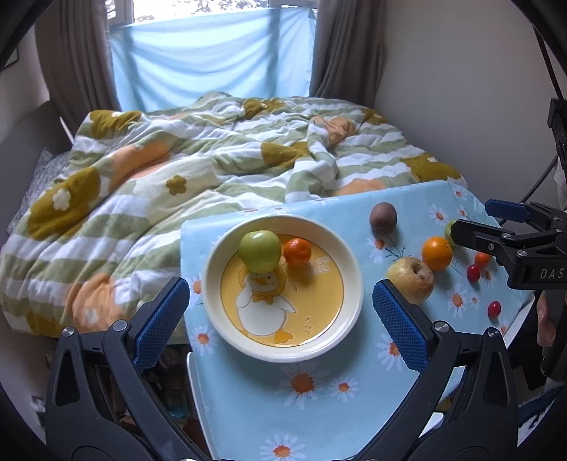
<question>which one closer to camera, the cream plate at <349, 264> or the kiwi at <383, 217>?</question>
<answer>the cream plate</answer>
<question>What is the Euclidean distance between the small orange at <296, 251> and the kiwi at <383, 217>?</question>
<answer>0.164 m</answer>
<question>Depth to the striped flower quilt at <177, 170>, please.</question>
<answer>0.630 m</answer>
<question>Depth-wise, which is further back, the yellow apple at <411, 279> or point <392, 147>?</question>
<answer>point <392, 147></answer>
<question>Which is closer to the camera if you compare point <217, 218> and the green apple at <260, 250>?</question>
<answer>the green apple at <260, 250></answer>
